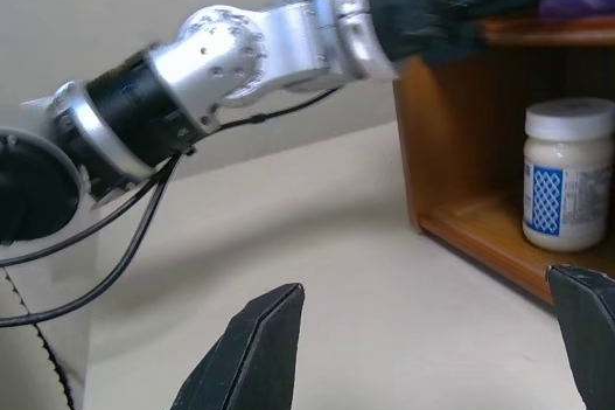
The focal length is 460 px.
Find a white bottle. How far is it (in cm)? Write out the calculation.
Location: (568, 151)
Edges: (525, 171), (610, 176)
Size in the image = √((610 − 525)² + (176 − 171)²) = 85 px
Real size ≈ 4.7 cm
Depth = focal length × real size / size in the image = 460 × 4.7 / 85 = 25.4 cm
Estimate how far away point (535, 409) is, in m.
0.203
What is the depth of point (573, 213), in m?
0.266
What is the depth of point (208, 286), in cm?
32.8
